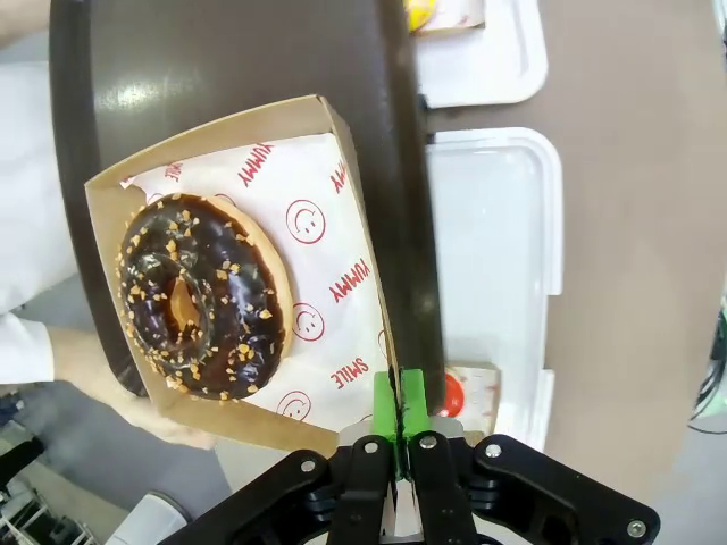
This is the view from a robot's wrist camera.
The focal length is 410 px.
**In this picture, how far from the camera is the cardboard boat at (331,285)?
A) 260 millimeters
B) 165 millimeters
C) 66 millimeters
D) 105 millimeters**
B

**Can you see whether the chocolate donut at (202,298) or pixel (475,157) is farther from the camera?
A) the chocolate donut at (202,298)
B) pixel (475,157)**
B

**For this image, determine the depth of pixel (477,126).
A) 404 millimeters
B) 877 millimeters**
A

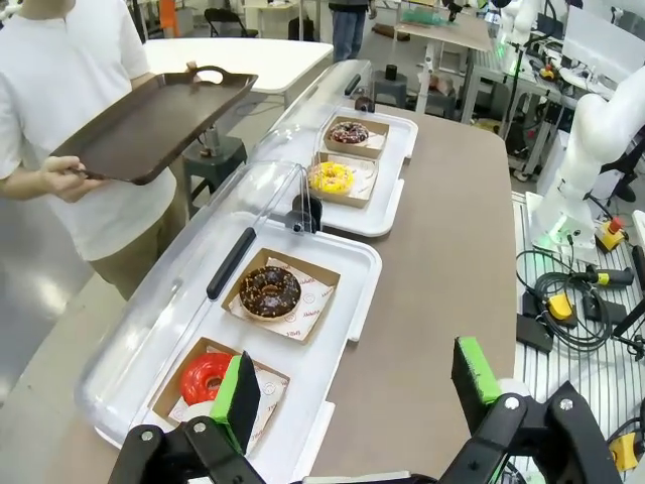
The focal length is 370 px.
**In this picture, how far from the camera is pixel (507,244)?
A) 376 millimeters
B) 667 millimeters**
B

**Can you see whether the red donut at (205,376) or pixel (258,282) is farther from the camera?
A) pixel (258,282)
B) the red donut at (205,376)**
A

**For this image, determine the depth of pixel (187,382).
A) 948 millimeters
B) 203 millimeters
C) 438 millimeters
D) 2047 millimeters**
C

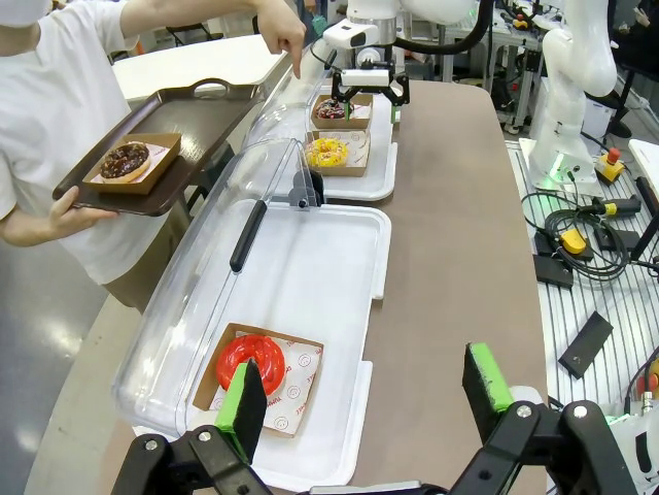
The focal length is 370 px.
**In this picture, how far from the camera is pixel (426,119)?
A) 465 millimeters
B) 859 millimeters**
B

**For this image, determine the depth of the red donut at (270,361).
A) 991 millimeters
B) 465 millimeters**
B

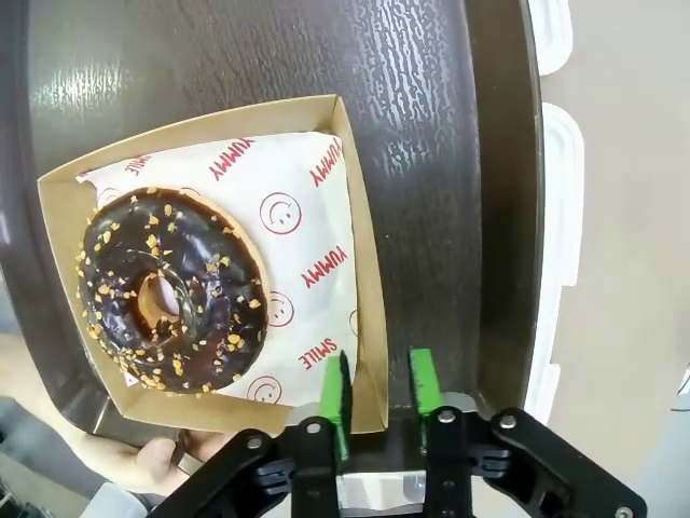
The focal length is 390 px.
**In this picture, how far from the camera is pixel (137,223)?
A) 142 millimeters
B) 78 millimeters
C) 43 millimeters**
A

**For this image, determine the depth of pixel (673,159).
A) 313 millimeters
B) 1092 millimeters
C) 2038 millimeters
D) 585 millimeters**
A

